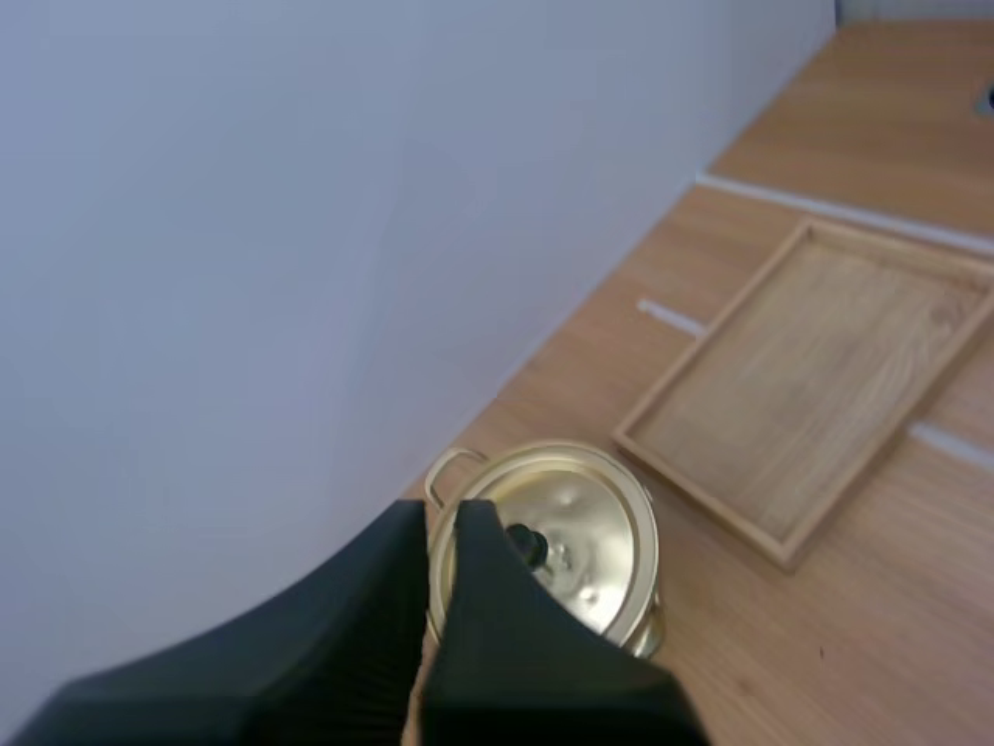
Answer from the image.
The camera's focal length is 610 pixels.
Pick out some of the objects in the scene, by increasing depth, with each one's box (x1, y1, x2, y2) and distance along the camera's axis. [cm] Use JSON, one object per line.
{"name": "gold metal pot", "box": [424, 441, 663, 657], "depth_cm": 39.5}
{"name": "wooden tray", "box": [615, 221, 994, 569], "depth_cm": 45.4}

